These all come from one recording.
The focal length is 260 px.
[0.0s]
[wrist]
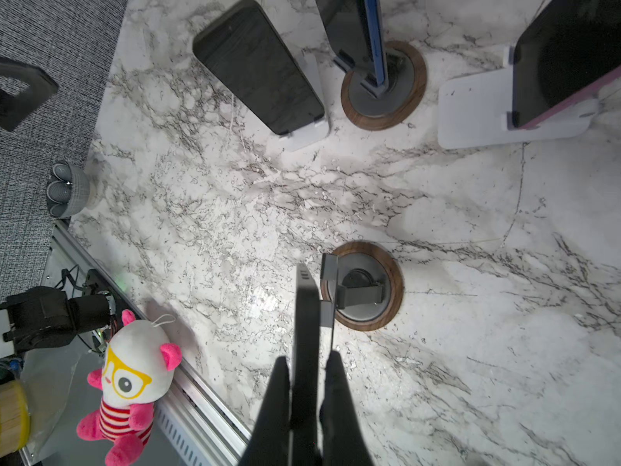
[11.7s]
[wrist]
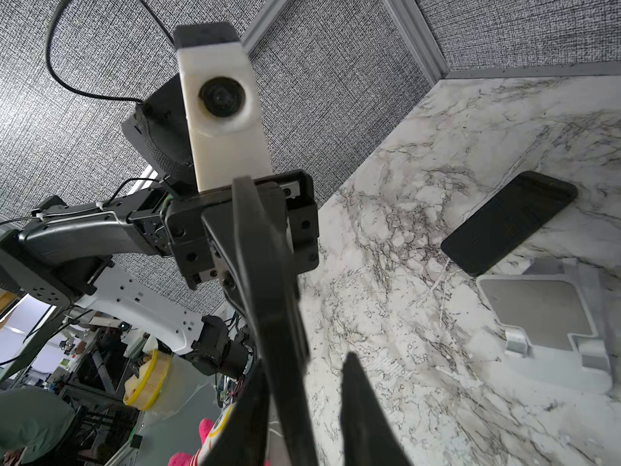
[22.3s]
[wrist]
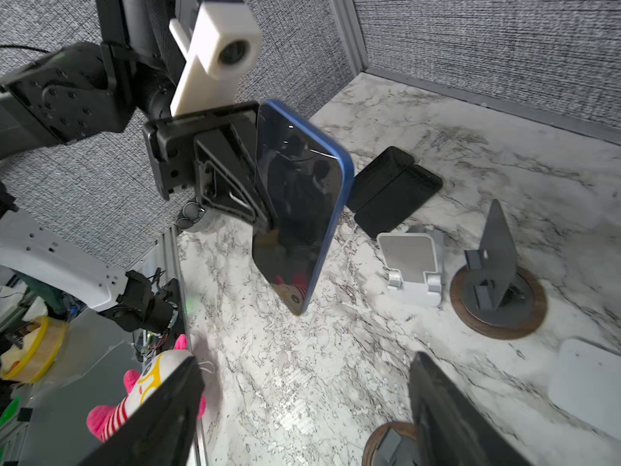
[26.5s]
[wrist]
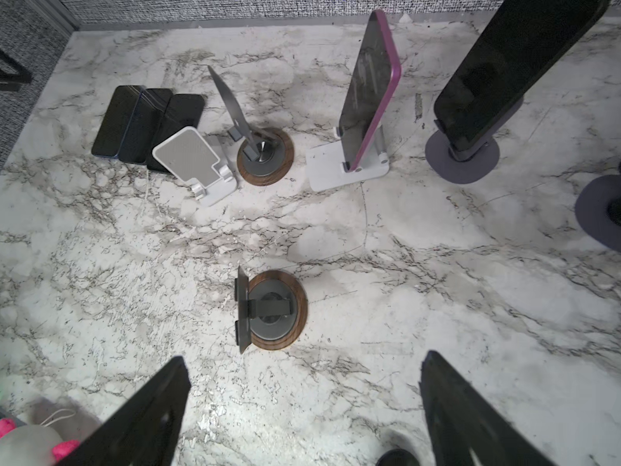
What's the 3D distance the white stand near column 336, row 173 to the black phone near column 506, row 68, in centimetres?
around 20.1cm
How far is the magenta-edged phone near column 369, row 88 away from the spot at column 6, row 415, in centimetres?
around 66.2cm
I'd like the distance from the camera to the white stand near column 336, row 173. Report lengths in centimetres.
around 37.2cm
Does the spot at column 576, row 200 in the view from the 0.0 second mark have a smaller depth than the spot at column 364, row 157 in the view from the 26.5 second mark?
yes
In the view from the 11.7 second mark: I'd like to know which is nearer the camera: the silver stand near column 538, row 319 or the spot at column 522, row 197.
the silver stand near column 538, row 319
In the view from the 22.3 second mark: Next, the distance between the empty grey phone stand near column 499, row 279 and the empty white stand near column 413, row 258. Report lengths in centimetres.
around 9.7cm
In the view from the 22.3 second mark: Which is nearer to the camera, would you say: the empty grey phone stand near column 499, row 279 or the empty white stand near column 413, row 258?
the empty grey phone stand
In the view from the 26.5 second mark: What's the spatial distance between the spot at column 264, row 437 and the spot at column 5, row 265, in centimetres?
around 55.6cm
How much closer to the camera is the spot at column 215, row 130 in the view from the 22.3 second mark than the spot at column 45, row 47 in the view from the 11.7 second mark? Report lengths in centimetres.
31.0cm
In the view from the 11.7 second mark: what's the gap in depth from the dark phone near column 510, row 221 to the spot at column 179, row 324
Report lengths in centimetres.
around 12.1cm
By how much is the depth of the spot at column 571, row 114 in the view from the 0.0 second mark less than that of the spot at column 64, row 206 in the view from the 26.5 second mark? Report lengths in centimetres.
23.2cm
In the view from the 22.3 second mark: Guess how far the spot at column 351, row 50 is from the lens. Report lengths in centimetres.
around 75.2cm
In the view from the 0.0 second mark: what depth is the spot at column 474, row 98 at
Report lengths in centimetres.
around 25.8cm
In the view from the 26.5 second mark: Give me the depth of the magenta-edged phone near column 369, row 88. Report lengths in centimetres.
around 24.0cm
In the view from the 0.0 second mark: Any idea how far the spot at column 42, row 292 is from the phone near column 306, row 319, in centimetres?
around 54.8cm
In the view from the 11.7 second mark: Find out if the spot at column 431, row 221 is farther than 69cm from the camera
no
